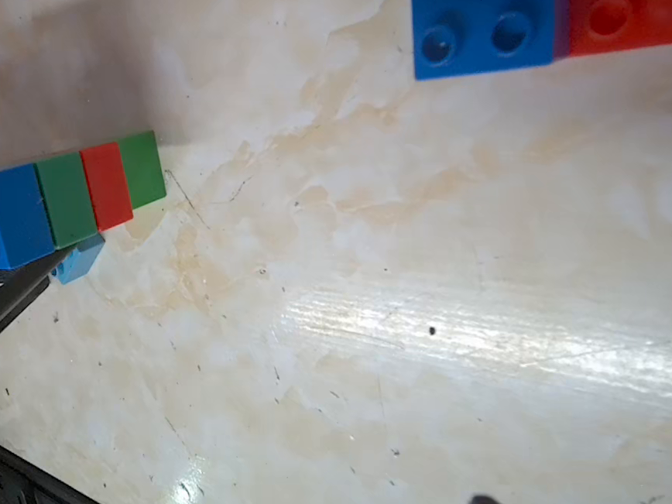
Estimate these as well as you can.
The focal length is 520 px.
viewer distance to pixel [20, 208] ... 16.3 centimeters
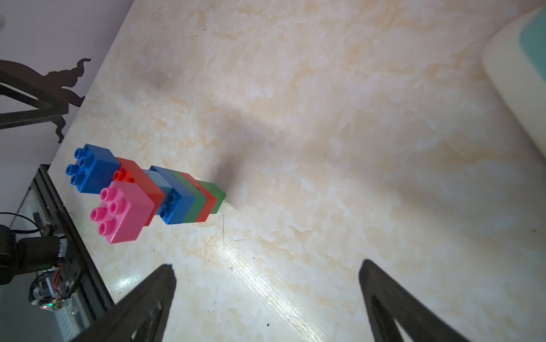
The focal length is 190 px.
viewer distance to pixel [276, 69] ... 29.6 centimeters
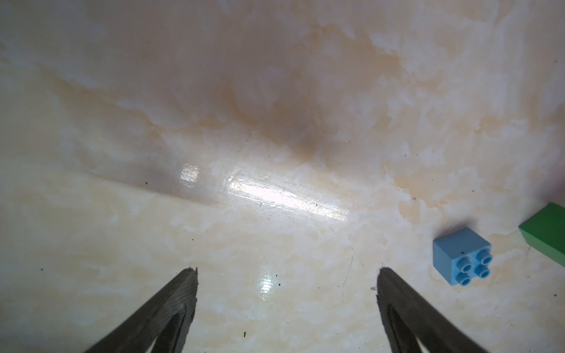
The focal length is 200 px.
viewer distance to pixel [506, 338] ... 26.2 centimeters
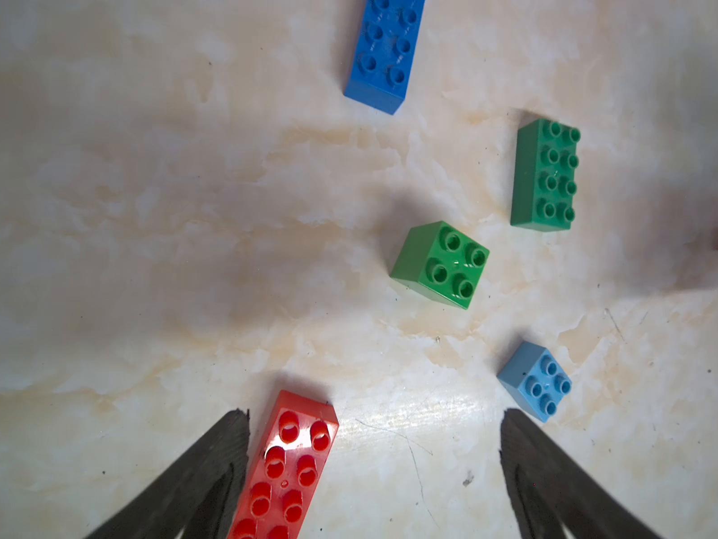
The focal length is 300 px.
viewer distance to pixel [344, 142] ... 17.0 centimeters
